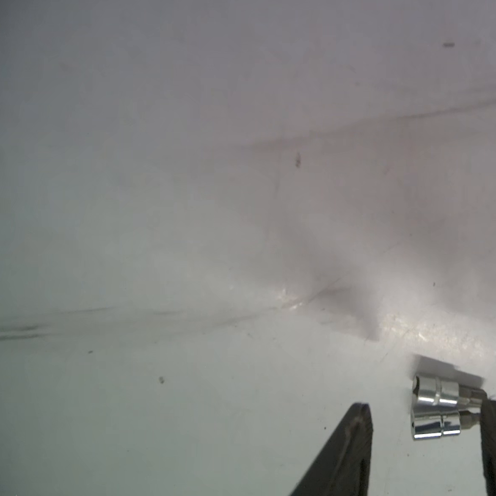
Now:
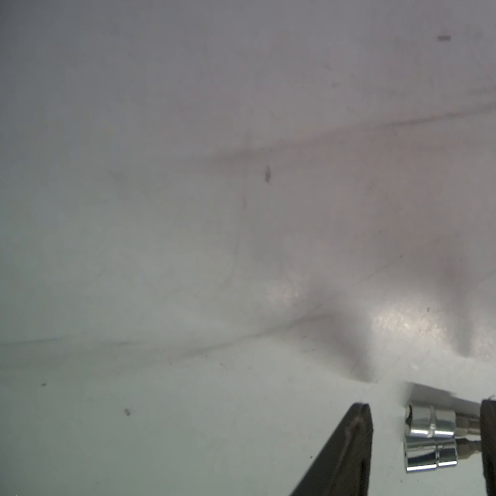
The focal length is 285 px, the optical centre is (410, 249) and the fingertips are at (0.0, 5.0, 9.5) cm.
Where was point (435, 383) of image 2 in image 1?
[440, 356]
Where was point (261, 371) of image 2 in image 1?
[284, 342]
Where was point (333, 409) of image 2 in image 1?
[346, 379]
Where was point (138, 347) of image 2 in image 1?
[176, 317]
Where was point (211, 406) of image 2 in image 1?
[237, 375]
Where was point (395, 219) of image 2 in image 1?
[405, 202]
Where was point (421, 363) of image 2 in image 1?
[427, 336]
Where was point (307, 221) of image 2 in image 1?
[329, 203]
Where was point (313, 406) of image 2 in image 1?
[329, 376]
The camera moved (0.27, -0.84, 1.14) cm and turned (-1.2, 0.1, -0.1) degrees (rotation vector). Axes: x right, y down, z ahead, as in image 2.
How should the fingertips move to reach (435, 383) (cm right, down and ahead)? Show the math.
Same point in image 1: (440, 356)
Lens distortion: small
Corrected for the turn = (440, 356) rotated by (1.2, -0.1, 0.1) degrees = (439, 349)
Shift in y = 349 − 383 = -34 px
Pixels from centre = 349 − 249 = 100 px
Depth = (focal length × move down − pixels from centre × move ahead) / shift = (285 × (-0.84) − 100 × 1.14) / (-34) = (-239.4 − 114) / (-34) = -353.4 / (-34) = 10.4 cm
Right of the camera ≈ 0.9 cm
Down from the camera ≈ 4.6 cm
From the fingertips = (right, down, depth) − fingertips = (0.9, 4.6, 10.4) − (0.0, 5.0, 9.5) = (0.9, -0.4, 0.9) cm
Is that point where the fingertips would close? maybe
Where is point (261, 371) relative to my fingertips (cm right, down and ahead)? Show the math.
Same point in image 1: (284, 342)
Lens distortion: small
Corrected for the turn = (284, 342) rotated by (1.2, -0.1, 0.1) degrees = (284, 335)
Shift in y = 335 − 371 = -36 px
Pixels from centre = 335 − 249 = 86 px
Depth = (focal length × move down − pixels from centre × move ahead) / shift = (285 × (-0.84) − 86 × 1.14) / (-36) = (-239.4 − 98.04) / (-36) = -337.44 / (-36) = 9.4 cm
Right of the camera ≈ -4.9 cm
Down from the camera ≈ 3.8 cm
From the fingertips = (right, down, depth) − fingertips = (-4.9, 3.8, 9.4) − (0.0, 5.0, 9.5) = (-4.9, -1.2, -0.1) cm
Is that point where the fingertips would close? maybe
